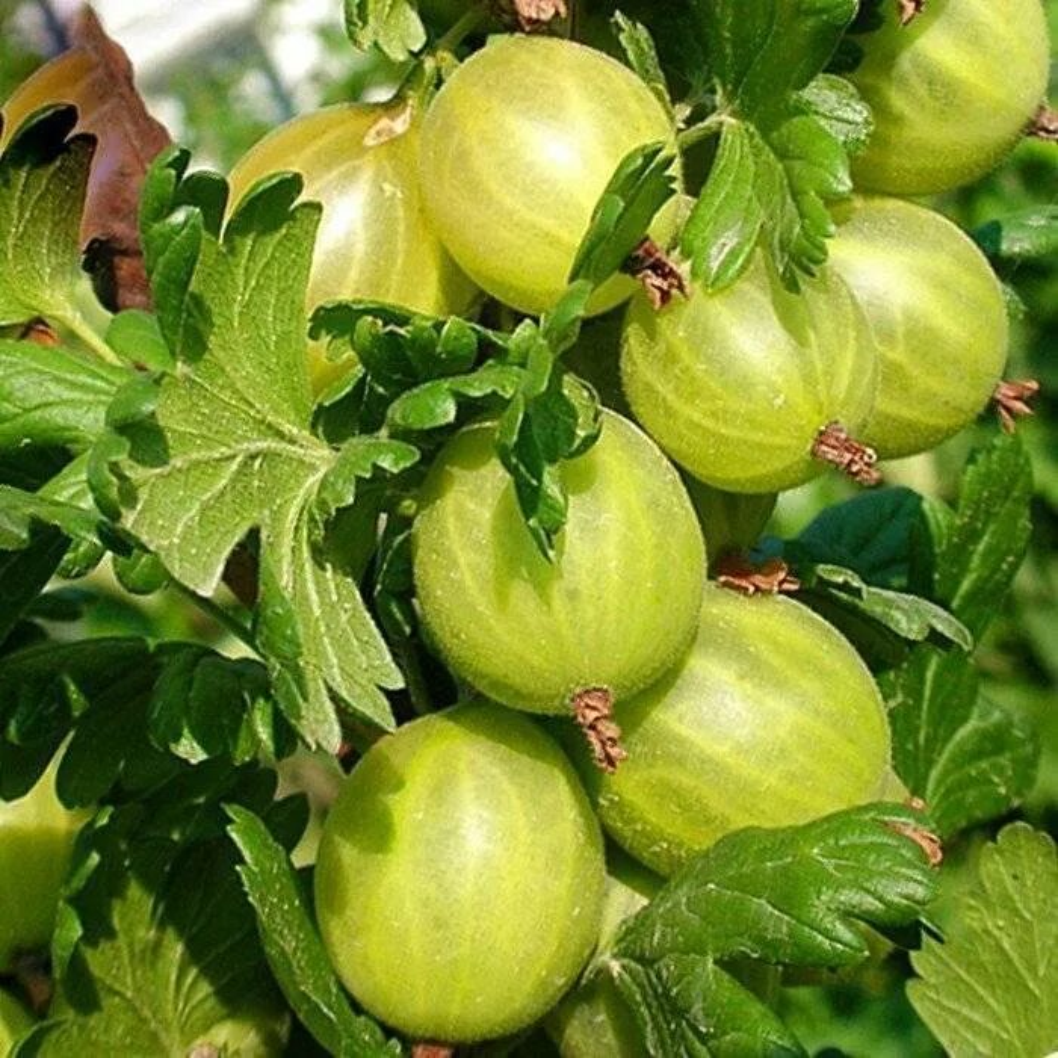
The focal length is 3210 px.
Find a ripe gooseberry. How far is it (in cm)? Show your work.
Location: (461, 875)
Edges: (440, 1039), (479, 703)
Apparent size = √((479 − 440)² + (1039 − 703)²) = 338 px
Real size ≈ 2.2 cm
Depth = focal length × real size ÷ apparent size = 3210 × 2.2 ÷ 338 = 20.9 cm
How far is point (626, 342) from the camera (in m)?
0.214
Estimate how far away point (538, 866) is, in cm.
21.0
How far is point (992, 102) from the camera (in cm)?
22.5
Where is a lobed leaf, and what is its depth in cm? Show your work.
Location: (251, 452)
Edges: (179, 157), (310, 742)
Apparent size = √((310 − 179)² + (742 − 157)²) = 599 px
Real size ≈ 3.8 cm
Depth = focal length × real size ÷ apparent size = 3210 × 3.8 ÷ 599 = 20.4 cm
